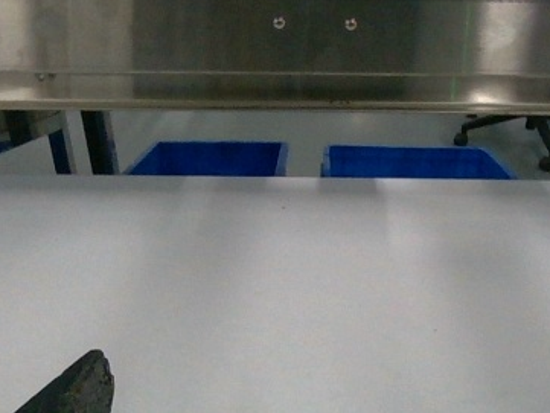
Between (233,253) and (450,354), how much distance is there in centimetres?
18.9

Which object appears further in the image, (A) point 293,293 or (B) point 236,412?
(A) point 293,293

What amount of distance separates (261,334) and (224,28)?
24.4cm

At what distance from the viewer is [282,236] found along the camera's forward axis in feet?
1.68

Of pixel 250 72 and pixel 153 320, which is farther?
pixel 250 72

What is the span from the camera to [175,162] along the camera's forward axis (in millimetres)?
1552

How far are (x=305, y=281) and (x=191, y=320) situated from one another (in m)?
0.09

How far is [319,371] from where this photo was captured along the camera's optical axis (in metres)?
0.37

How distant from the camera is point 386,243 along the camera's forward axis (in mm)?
498

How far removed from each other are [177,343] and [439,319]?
0.576 ft

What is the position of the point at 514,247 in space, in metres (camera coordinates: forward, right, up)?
(0.490, 0.195, -0.034)

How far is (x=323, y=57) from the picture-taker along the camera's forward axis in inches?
19.81

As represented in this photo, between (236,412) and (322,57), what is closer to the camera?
(236,412)

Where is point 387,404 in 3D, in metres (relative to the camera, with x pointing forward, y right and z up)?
(0.345, 0.065, -0.114)

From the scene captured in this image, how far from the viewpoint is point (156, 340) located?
15.83 inches

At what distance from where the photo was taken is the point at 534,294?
1.417ft

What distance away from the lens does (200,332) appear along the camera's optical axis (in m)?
0.41

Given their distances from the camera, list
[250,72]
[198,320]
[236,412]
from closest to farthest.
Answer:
[236,412] < [198,320] < [250,72]

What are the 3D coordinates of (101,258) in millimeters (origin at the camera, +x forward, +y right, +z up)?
(491, -135, -41)

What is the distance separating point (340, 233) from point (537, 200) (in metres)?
0.20

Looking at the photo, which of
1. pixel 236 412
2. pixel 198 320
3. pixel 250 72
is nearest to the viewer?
pixel 236 412

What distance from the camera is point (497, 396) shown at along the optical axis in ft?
1.14

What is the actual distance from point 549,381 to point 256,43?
0.33m
